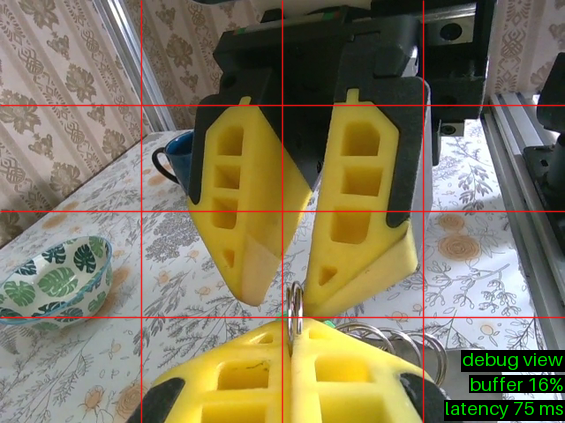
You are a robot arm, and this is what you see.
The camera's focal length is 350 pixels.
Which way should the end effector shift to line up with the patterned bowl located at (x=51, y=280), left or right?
left
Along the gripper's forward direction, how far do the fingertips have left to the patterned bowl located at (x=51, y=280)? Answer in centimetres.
26
